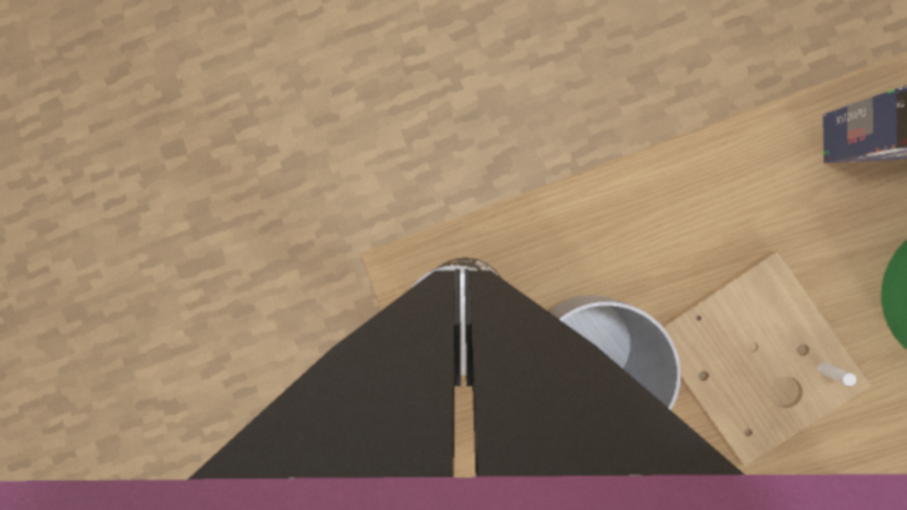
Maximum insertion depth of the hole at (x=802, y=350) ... 0.5 cm
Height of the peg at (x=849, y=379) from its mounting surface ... 3.5 cm
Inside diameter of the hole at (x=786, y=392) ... 2.4 cm
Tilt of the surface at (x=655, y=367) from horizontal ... 87 degrees
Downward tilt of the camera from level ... 85 degrees
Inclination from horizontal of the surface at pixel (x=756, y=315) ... 0 degrees
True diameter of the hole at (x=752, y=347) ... 0.7 cm
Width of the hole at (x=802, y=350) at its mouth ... 0.9 cm
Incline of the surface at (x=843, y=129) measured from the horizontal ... 90 degrees
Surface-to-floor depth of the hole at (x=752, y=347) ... 0.3 cm
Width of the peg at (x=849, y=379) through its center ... 0.8 cm
